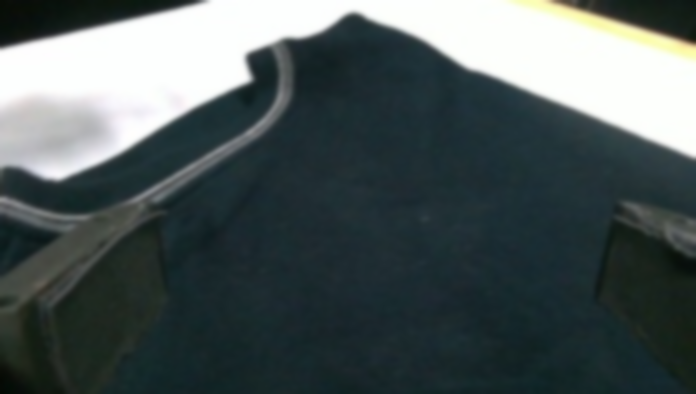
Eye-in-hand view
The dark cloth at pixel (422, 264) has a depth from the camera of 188 mm.
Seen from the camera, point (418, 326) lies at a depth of 165 mm.
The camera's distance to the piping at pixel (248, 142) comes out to 241 mm.
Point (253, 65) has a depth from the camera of 286 mm.
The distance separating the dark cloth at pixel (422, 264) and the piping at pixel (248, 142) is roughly 116 mm.
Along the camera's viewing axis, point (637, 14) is 1539 mm out.
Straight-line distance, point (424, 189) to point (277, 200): 73 mm.
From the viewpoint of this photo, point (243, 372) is 149 mm away.
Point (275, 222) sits 203 mm from the camera.
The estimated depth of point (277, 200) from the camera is 214 mm.
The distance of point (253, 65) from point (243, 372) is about 201 mm.
